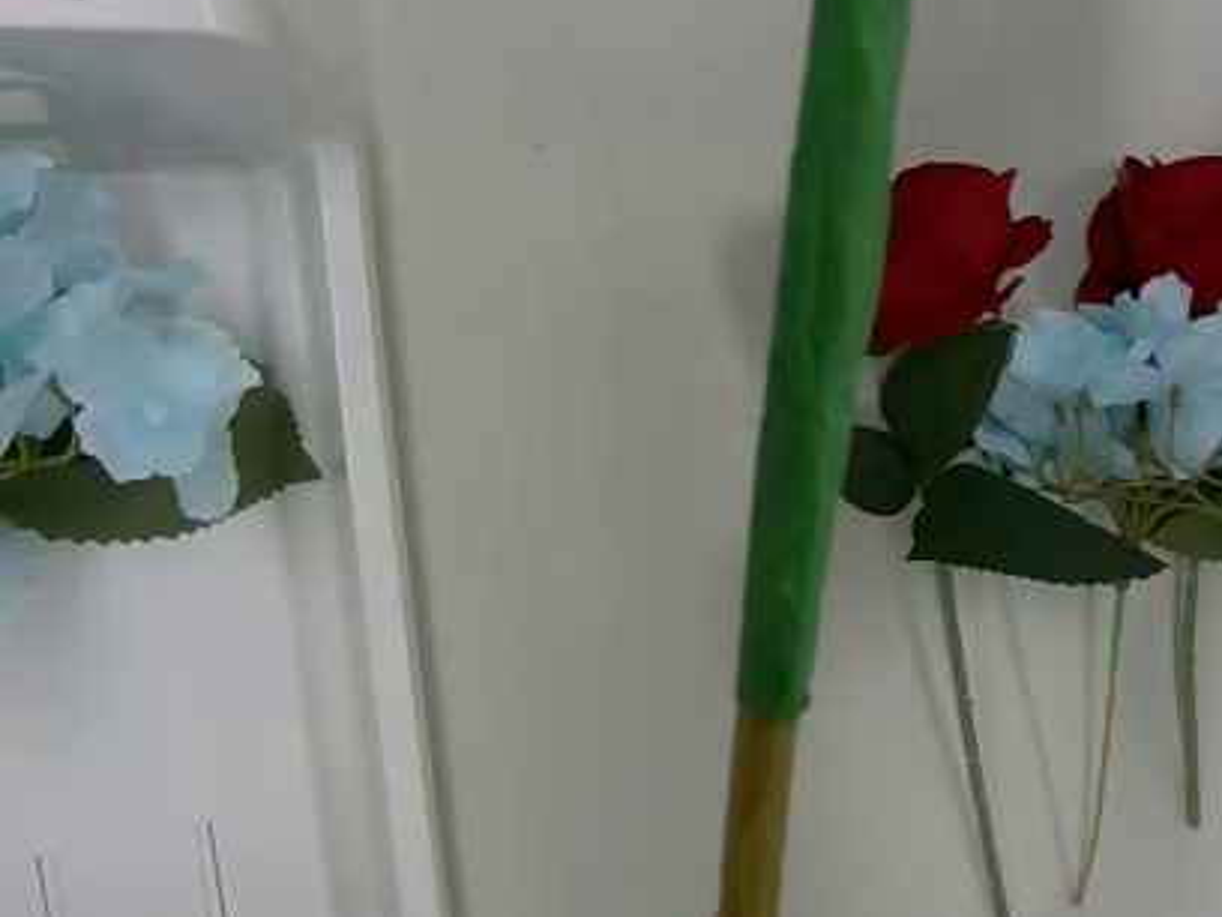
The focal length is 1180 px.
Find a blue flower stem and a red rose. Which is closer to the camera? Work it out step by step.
Blue flower stem: pixel (1001, 903), depth ≈ 52.9 cm
Red rose: pixel (950, 244), depth ≈ 40.9 cm
Compare the depths: 40.9 < 52.9
Answer: red rose
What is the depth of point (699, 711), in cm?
46.3
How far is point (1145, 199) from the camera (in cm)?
47.2
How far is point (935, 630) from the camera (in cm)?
50.0
